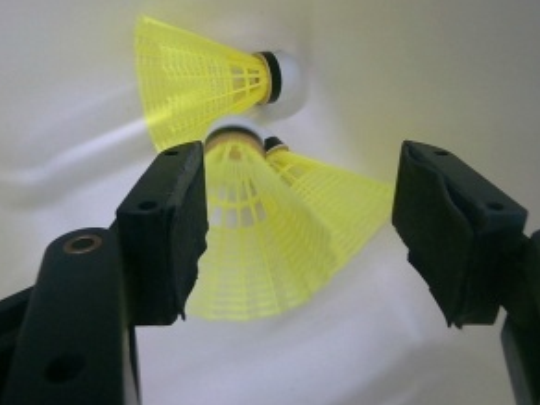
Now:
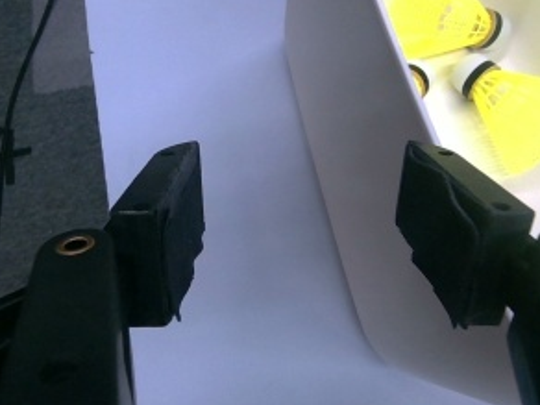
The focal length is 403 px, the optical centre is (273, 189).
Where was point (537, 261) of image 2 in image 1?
on the gripper
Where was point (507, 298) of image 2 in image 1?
on the gripper
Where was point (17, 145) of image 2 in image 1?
out of view
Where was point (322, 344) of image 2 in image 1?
out of view
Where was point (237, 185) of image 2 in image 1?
out of view
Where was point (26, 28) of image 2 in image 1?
out of view
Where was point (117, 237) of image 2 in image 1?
on the gripper
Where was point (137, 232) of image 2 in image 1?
on the gripper
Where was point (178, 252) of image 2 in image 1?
on the gripper
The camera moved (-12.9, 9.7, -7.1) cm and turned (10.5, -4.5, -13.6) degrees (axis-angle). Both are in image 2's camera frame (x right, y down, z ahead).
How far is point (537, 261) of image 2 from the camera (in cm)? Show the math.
In image 1: it moves with the camera, so can't triangulate
Depth by eye ≈ 7.1 cm
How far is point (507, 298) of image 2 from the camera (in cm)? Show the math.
In image 1: it moves with the camera, so can't triangulate
Depth by eye ≈ 7.8 cm
